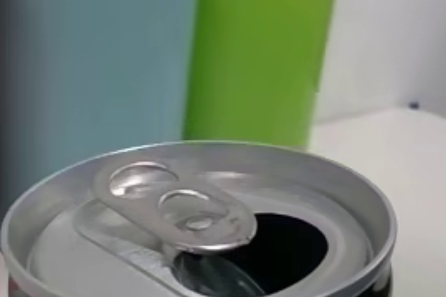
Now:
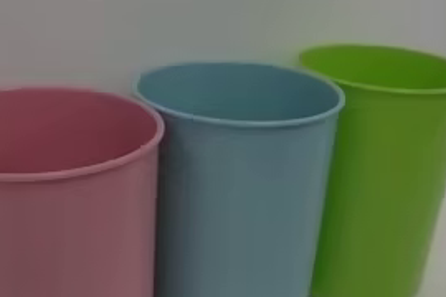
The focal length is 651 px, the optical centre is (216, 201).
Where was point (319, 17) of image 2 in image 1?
out of view
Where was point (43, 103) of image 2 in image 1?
out of view
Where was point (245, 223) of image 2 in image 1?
[97, 89]
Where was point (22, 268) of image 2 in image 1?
out of view
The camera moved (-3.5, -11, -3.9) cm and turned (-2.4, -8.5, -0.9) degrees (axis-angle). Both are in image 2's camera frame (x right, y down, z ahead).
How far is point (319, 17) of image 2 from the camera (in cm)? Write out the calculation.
In image 1: out of view, so can't triangulate
Depth by eye ≈ 65.2 cm
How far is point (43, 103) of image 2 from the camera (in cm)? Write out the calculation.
In image 1: out of view, so can't triangulate
Depth by eye ≈ 48.5 cm
